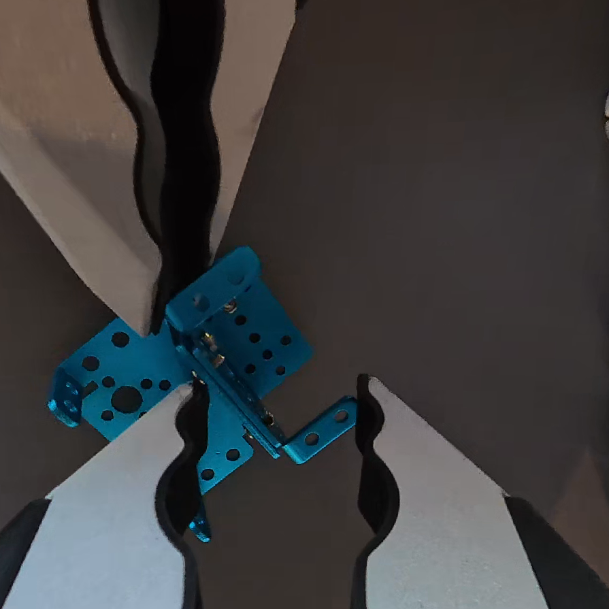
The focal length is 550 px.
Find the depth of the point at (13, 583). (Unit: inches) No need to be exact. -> 3 inches
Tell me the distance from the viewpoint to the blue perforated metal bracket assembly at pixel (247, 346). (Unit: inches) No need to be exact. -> 6 inches
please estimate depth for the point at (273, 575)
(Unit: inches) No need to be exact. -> 7 inches
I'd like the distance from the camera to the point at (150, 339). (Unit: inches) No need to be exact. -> 6 inches
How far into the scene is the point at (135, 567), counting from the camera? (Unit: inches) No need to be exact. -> 3 inches
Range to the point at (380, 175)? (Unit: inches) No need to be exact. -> 8 inches
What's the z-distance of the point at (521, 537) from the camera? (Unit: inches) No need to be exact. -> 3 inches
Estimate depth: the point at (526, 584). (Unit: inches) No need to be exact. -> 3 inches
